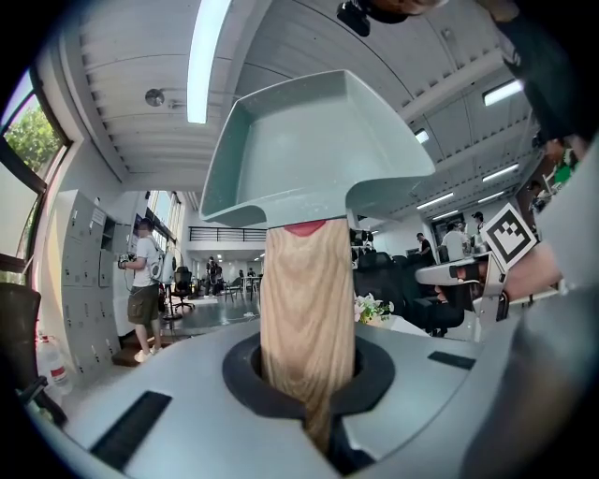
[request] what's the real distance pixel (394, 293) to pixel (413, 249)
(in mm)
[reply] Around 5521 mm
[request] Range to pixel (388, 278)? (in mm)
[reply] Around 1220 mm
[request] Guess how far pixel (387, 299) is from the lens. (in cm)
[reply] Around 117.8 cm
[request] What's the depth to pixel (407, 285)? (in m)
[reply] Around 1.223 m
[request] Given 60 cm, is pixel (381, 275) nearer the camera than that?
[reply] No
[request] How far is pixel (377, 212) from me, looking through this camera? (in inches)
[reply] Around 178.6 in
